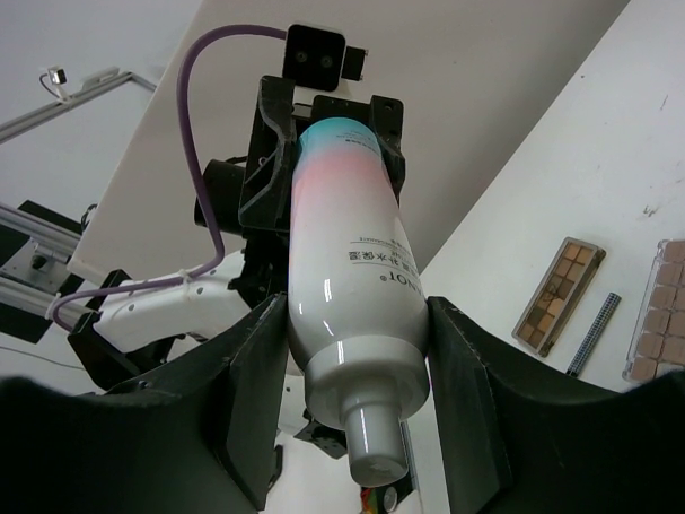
Question: State the lateral offset of the eyeshadow palette at pixel <675, 319> with respect to the gripper tips. Measure in inches. Tell me briefly.
Answer: About 10.0in right.

Question: Along the gripper's pointing direction, would the eyeshadow palette at pixel <675, 319> lie beyond a 8in advance? Return a boolean.
Answer: False

